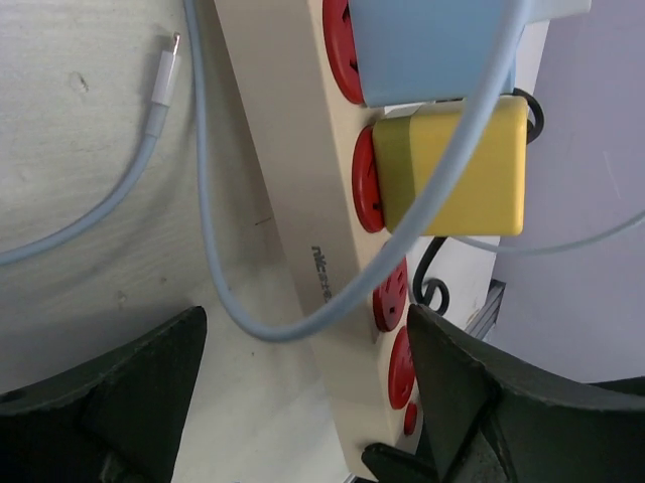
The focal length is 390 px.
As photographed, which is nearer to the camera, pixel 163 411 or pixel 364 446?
pixel 163 411

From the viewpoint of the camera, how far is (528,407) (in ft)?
0.203

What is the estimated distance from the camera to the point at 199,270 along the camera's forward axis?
5.76 inches

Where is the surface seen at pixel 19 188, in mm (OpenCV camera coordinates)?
(-76, -14, 96)

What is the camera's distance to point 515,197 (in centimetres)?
11.5

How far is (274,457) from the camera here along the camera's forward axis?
0.762ft

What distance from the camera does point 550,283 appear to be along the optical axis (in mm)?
549

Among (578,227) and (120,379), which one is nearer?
(120,379)

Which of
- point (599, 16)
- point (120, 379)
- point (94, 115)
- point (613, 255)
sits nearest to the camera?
point (120, 379)

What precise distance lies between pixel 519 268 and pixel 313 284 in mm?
515

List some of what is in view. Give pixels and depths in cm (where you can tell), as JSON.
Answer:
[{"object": "pale blue cable", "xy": [214, 252]}, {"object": "blue plug", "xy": [433, 45], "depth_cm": 10.1}, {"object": "power strip", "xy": [287, 141], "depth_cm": 11.3}, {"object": "yellow plug", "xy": [492, 177], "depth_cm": 11.3}]

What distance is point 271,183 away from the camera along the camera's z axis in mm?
123

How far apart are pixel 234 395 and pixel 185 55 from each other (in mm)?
145

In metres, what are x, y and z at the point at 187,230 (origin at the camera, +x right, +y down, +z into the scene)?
(-0.049, -0.005, 0.137)

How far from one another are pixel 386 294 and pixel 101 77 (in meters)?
0.109

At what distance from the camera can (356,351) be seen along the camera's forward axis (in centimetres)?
14.7

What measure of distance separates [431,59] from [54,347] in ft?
0.438

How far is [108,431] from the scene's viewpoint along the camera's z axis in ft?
0.256
